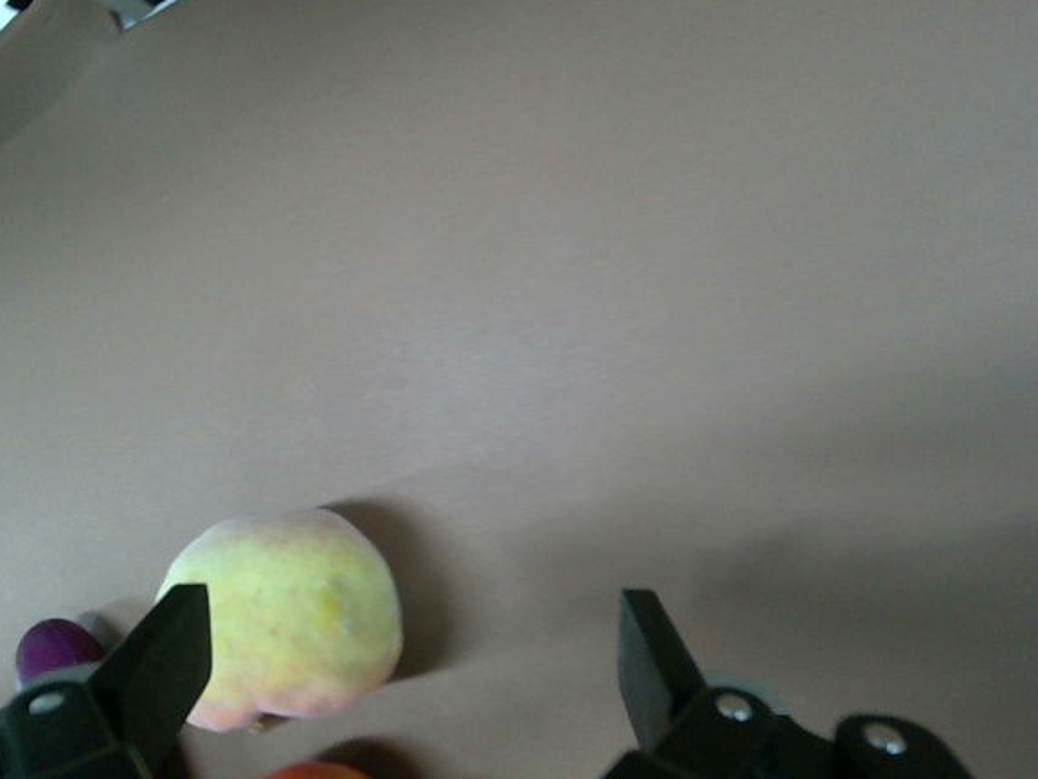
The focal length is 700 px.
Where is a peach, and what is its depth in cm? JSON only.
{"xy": [304, 598], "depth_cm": 21.7}
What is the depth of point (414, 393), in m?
0.268
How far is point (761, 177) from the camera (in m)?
0.229
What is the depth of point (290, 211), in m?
0.292
